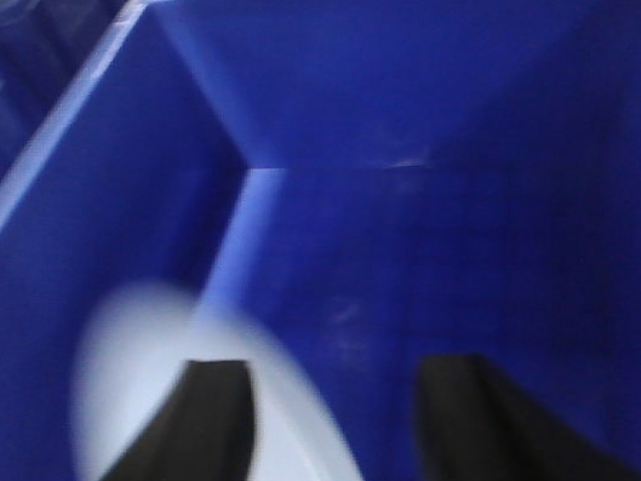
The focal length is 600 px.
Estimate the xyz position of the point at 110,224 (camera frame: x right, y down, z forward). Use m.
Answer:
(-0.141, -0.011, 0.405)

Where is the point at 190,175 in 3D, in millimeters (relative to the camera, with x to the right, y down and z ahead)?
(-108, -55, 500)

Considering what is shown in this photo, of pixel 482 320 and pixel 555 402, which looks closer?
pixel 555 402

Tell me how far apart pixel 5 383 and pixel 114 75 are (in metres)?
0.21

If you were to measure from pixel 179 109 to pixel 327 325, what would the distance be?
0.690 ft

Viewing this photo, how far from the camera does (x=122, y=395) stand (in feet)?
1.34

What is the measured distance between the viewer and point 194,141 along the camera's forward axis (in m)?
0.50

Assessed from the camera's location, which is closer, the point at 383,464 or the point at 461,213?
the point at 383,464

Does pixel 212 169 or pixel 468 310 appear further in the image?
pixel 212 169

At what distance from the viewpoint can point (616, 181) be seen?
1.290ft

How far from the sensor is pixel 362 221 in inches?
18.95

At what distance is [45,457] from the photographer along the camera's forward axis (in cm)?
35.3

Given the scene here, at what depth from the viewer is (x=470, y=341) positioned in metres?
0.40

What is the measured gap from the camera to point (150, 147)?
1.464 ft

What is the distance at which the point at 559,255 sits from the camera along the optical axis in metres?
0.42

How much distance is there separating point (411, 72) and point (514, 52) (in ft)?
0.24

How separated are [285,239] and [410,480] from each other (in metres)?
0.21
